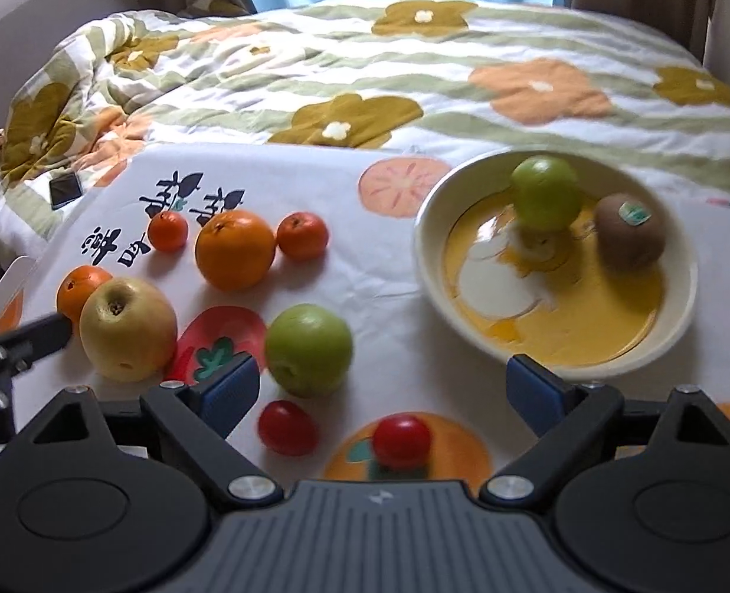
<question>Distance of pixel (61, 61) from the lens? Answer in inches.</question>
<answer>31.6 in</answer>
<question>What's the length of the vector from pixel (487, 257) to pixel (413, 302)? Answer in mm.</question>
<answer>63 mm</answer>
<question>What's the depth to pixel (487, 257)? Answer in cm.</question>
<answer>30.3 cm</answer>
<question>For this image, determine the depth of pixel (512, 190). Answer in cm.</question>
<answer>29.9 cm</answer>
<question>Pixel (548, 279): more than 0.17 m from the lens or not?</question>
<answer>yes</answer>
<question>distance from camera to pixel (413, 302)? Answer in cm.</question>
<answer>29.7 cm</answer>
